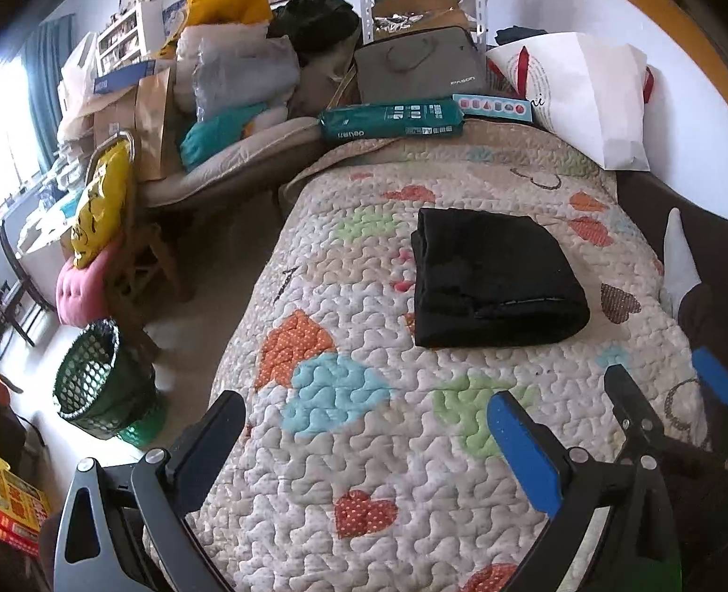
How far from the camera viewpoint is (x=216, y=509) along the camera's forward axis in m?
0.178

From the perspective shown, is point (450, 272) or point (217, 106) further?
point (217, 106)

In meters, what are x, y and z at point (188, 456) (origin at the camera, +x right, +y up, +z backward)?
(-0.052, -0.047, -0.064)

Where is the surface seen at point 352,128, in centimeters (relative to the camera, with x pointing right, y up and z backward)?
(-2.8, 38.4, -58.2)

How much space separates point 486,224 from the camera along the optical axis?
31.8cm

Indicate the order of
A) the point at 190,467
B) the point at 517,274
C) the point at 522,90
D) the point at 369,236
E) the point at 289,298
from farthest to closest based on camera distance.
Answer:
the point at 522,90 > the point at 369,236 > the point at 289,298 > the point at 517,274 > the point at 190,467

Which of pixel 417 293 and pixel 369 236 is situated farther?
pixel 369 236

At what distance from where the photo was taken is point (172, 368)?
68.0 centimetres

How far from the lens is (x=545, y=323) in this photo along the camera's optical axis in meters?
0.247

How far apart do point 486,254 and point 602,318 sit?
176 millimetres

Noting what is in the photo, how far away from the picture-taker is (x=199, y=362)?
688mm

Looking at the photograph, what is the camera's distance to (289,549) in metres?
0.148

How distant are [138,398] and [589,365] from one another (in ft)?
2.581

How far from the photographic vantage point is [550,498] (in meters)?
0.052

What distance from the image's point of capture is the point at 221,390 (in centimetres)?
29.5

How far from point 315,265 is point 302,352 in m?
0.130

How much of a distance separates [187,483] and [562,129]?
2.674 ft

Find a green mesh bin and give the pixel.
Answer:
(93, 382)
